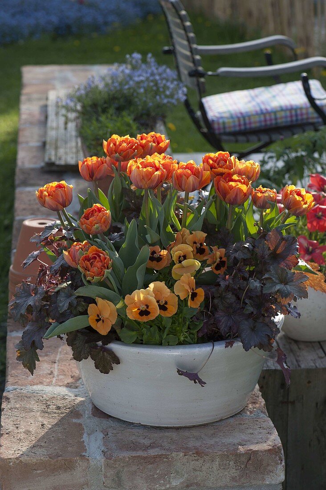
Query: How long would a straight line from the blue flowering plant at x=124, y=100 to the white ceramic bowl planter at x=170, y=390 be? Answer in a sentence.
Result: The blue flowering plant at x=124, y=100 and the white ceramic bowl planter at x=170, y=390 sit about 1.4 m from each other.
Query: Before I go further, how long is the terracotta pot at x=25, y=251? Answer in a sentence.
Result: Physically, the terracotta pot at x=25, y=251 is about 0.2 m in length.
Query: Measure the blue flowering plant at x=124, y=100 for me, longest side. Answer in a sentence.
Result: Taking its longest dimension, the blue flowering plant at x=124, y=100 measures about 0.4 m.
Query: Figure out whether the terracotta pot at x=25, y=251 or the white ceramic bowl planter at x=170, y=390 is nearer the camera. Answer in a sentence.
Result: In the depth comparison of the white ceramic bowl planter at x=170, y=390 and the terracotta pot at x=25, y=251, the closer one is the white ceramic bowl planter.
